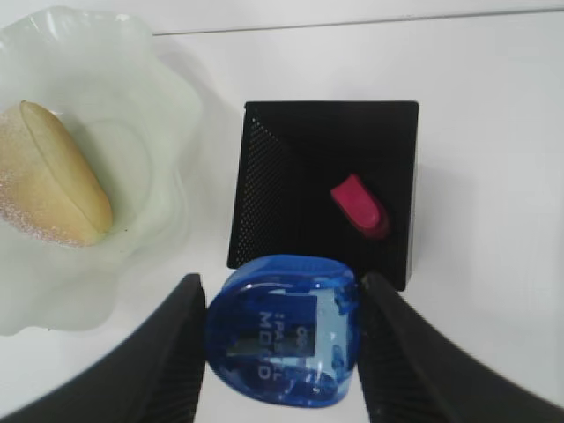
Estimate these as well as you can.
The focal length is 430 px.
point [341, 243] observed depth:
27.1 cm
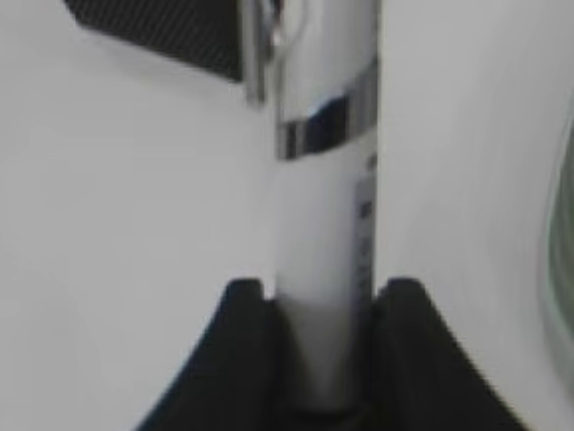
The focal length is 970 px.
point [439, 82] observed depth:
33.3 cm
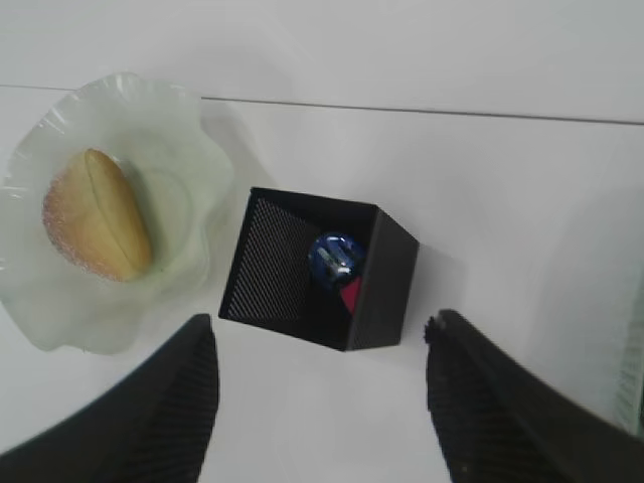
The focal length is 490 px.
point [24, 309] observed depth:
38.6 cm
